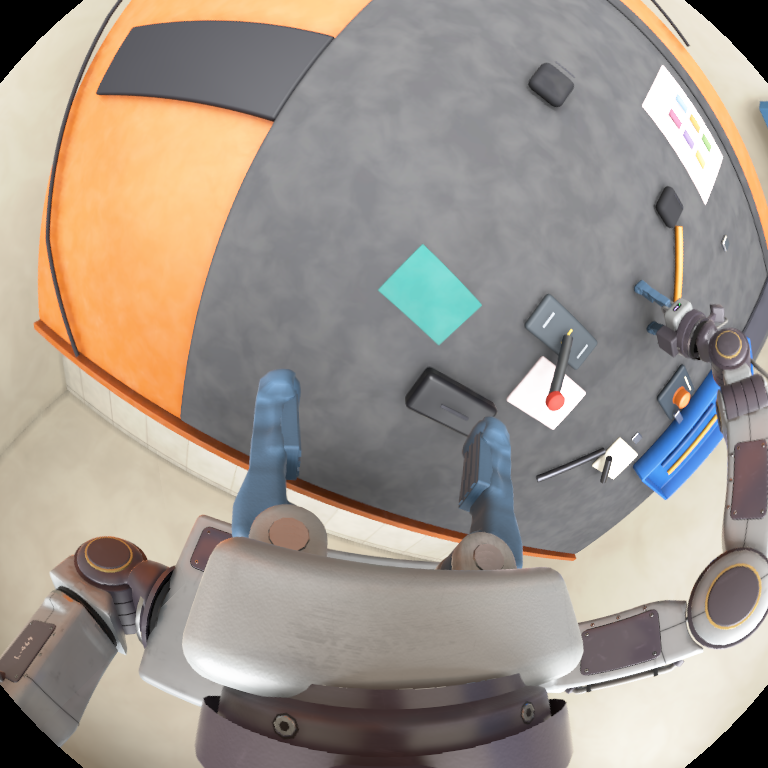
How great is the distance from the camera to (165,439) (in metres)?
1.522

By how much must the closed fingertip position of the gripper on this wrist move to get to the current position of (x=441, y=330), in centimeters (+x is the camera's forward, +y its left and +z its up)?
(25.2, -7.4, 8.2)

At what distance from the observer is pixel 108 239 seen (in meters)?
0.306

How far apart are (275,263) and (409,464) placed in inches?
15.18

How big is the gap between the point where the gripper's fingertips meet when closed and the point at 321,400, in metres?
0.328

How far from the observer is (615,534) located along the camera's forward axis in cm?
139.5

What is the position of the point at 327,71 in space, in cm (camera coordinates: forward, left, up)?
(20.0, 6.7, 37.0)

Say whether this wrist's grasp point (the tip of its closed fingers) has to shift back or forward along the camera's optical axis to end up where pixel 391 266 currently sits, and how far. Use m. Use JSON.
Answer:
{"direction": "forward", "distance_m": 0.213}

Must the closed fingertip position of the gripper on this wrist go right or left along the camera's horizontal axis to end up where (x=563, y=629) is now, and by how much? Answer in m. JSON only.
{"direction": "right", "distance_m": 0.033}

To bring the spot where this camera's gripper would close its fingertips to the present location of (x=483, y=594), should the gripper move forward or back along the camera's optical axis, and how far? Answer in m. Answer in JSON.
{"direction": "back", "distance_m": 0.081}

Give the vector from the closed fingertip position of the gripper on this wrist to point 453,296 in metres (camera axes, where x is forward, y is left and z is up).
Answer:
(0.228, -0.086, 0.122)

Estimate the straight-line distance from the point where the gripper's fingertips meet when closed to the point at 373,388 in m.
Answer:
0.302

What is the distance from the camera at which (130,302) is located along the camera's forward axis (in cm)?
37.0

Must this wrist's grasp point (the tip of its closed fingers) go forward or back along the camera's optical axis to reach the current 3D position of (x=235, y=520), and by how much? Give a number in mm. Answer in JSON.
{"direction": "back", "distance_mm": 64}

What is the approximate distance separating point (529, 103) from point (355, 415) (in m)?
0.513

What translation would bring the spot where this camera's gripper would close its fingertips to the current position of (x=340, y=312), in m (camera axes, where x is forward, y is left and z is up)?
(0.244, 0.057, 0.104)

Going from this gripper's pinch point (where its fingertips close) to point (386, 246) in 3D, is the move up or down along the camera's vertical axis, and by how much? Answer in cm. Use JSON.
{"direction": "up", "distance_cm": 17.6}

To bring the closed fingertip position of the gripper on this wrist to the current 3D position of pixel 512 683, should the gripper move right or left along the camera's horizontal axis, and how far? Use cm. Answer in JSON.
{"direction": "right", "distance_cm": 1.8}

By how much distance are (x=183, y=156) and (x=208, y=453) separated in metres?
1.700

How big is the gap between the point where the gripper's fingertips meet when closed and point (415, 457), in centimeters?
39.3
